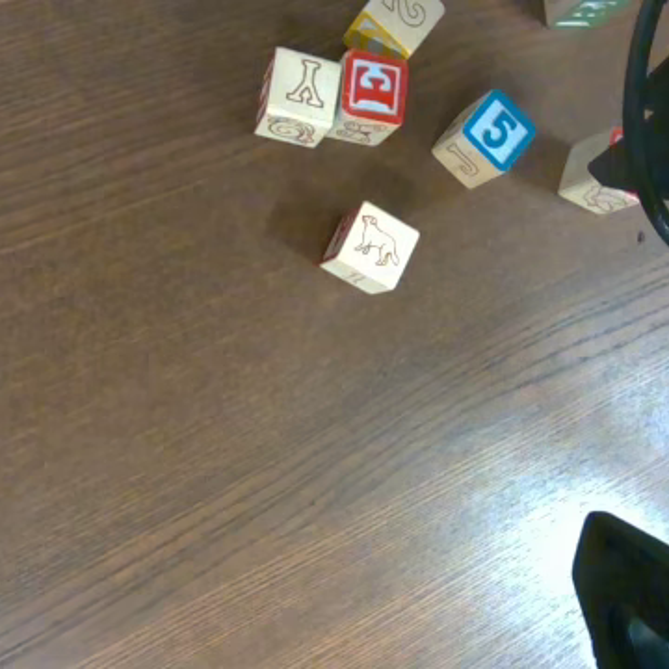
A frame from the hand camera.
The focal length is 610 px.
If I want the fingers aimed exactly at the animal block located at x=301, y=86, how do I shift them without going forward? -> The lateral and vertical move bringing the gripper in line with the animal block located at x=301, y=86 is 0.8 centimeters right and 5.5 centimeters up.
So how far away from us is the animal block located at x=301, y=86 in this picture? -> The camera is separated from the animal block located at x=301, y=86 by 26.2 centimeters.
